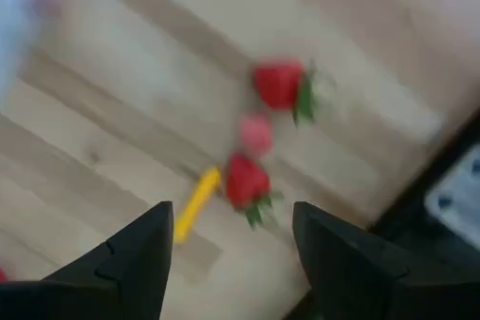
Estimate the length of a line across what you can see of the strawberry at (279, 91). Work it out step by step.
Real size ~ 3.3 cm
Opposite edges: (258, 93), (311, 89)
Size in pixels = sqrt((311 - 258)**2 + (93 - 89)**2) = 53 px
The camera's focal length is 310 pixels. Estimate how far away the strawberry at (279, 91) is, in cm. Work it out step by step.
Distance from the camera = focal length * real size / size in pixels = 310 * 3.3 / 53 = 19.3 cm
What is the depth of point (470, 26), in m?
0.199
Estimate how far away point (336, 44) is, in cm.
20.3
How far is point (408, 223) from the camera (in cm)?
21.0
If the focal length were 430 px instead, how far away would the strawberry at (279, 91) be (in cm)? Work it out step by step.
Distance from the camera = focal length * real size / size in pixels = 430 * 3.3 / 53 = 26.8 cm
